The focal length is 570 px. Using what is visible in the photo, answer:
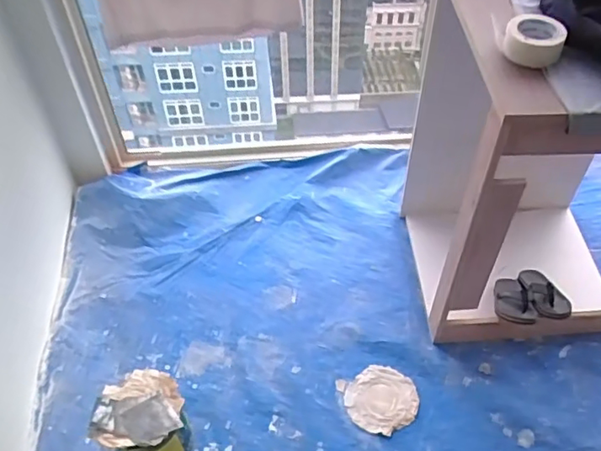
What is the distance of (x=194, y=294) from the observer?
168.3cm

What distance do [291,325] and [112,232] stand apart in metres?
0.625

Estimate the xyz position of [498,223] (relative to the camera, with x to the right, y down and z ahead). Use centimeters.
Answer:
(43.0, -0.4, 119.4)

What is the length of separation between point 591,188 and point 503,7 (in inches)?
35.36

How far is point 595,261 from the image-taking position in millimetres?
1727

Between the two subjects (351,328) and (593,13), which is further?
(351,328)

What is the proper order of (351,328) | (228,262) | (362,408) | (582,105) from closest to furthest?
(582,105)
(362,408)
(351,328)
(228,262)

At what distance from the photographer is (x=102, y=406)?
1223 mm

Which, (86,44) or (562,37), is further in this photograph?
(86,44)

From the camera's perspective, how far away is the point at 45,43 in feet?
5.217

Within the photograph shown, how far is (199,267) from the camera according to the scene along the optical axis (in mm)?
1735

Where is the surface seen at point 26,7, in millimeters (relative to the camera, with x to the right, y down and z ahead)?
(-659, -528, 1514)

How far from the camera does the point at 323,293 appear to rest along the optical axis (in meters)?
1.657

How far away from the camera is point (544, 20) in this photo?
3.541 feet

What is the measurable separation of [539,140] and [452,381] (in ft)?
2.369

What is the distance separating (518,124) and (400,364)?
0.755m

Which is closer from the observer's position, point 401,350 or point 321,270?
point 401,350

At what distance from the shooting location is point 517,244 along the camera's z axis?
1718 mm

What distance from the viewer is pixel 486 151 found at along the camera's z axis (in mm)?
1099

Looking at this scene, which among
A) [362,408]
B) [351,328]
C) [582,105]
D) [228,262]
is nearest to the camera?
[582,105]

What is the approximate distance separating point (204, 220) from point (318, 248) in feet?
1.242

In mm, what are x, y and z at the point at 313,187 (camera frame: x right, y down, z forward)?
(48, -124, 1908)

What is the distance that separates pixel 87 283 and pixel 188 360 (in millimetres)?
407
